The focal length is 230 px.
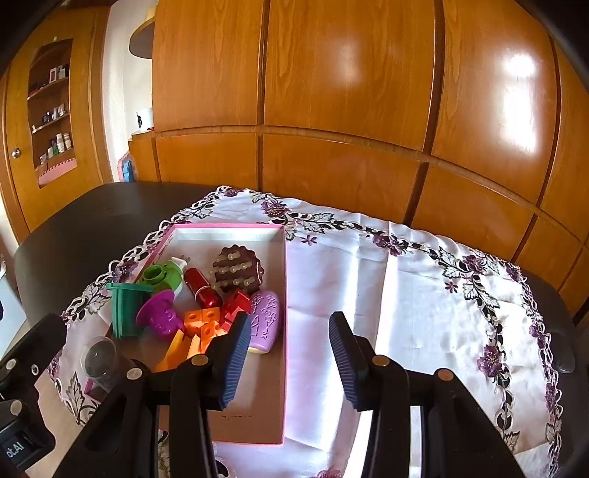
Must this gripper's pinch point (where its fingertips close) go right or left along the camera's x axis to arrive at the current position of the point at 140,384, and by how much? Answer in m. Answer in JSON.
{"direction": "left", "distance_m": 0.053}

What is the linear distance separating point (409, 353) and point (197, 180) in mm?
653

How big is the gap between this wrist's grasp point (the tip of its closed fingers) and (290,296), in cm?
14.5

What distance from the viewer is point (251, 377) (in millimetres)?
188

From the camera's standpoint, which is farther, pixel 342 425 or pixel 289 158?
pixel 289 158

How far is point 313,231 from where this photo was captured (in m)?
0.392

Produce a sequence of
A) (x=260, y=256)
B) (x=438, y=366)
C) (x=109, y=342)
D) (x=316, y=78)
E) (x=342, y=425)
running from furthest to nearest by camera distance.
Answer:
(x=316, y=78) → (x=260, y=256) → (x=438, y=366) → (x=342, y=425) → (x=109, y=342)

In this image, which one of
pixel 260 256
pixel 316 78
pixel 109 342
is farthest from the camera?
pixel 316 78

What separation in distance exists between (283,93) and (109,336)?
0.526 m

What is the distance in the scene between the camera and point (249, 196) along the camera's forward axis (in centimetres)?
49.6

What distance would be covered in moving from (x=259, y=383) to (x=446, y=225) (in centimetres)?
52.8

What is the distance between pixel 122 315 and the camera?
178mm

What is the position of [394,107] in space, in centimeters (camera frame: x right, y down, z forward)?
(21.2, -30.3, 35.0)

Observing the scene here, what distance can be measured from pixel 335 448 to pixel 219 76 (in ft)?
2.250

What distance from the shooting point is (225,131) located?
1.625 ft

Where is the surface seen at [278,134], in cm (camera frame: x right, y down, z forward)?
(-2.4, -28.0, 46.3)

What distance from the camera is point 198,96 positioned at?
0.443m

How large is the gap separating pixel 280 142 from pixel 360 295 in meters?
0.385

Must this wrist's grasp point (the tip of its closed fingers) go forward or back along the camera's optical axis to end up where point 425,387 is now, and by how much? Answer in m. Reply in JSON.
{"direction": "back", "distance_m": 0.067}

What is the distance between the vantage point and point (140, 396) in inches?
2.01

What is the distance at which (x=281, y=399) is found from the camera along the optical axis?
157 millimetres

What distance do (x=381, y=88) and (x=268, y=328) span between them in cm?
47.2

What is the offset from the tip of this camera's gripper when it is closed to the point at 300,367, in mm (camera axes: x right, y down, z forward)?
(9, 70, 73)

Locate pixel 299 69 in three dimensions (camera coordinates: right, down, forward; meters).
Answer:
(0.020, -0.396, 0.355)

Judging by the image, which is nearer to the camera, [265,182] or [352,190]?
[352,190]

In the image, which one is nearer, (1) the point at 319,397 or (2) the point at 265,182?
(1) the point at 319,397

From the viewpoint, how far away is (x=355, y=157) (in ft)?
1.457
